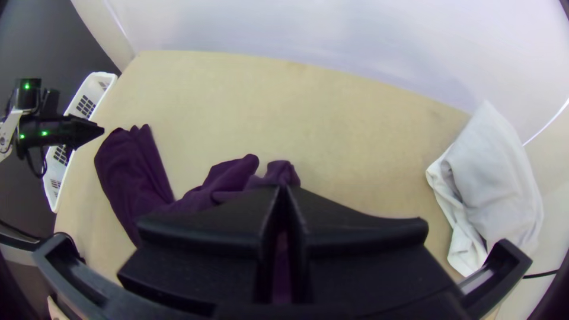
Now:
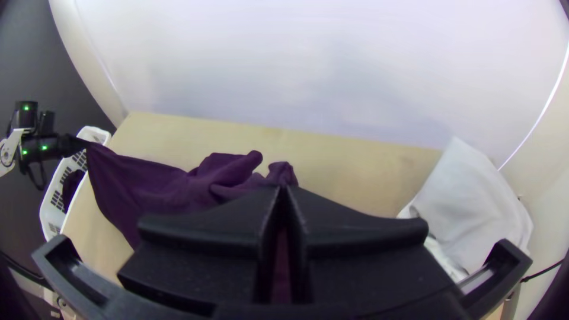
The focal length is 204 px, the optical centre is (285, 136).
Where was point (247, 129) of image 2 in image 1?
[267, 62]
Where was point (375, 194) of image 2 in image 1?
[404, 143]
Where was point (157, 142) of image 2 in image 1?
[167, 77]
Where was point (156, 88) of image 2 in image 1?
[167, 26]
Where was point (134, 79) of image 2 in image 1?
[144, 19]
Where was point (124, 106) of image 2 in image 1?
[132, 48]
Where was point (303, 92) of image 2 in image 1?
[330, 31]
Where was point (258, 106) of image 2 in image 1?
[278, 43]
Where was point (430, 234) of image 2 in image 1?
[456, 196]
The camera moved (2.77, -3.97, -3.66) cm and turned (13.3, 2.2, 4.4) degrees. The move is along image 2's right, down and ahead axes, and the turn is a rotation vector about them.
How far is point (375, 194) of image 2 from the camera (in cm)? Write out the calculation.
Match in image 1: (404, 143)
Lens distortion: too large to triangulate
Depth ≈ 34.3 cm
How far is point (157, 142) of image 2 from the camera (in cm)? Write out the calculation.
Match in image 1: (167, 77)
Lens distortion: too large to triangulate
Depth ≈ 49.3 cm
